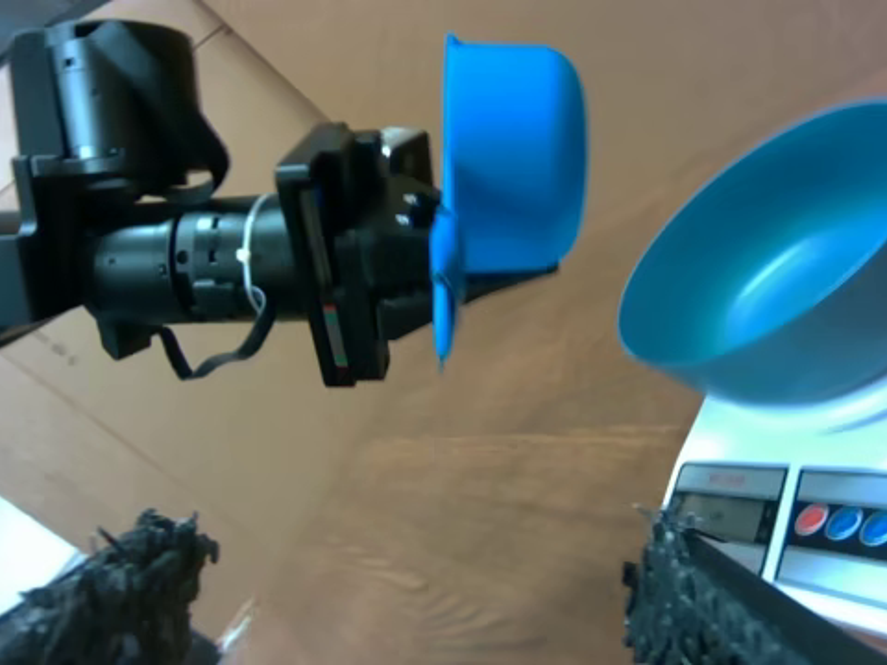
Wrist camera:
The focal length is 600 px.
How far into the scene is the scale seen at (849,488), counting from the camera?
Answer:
0.262 meters
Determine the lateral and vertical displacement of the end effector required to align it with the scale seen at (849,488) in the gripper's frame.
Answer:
right 0.187 meters and down 0.101 meters
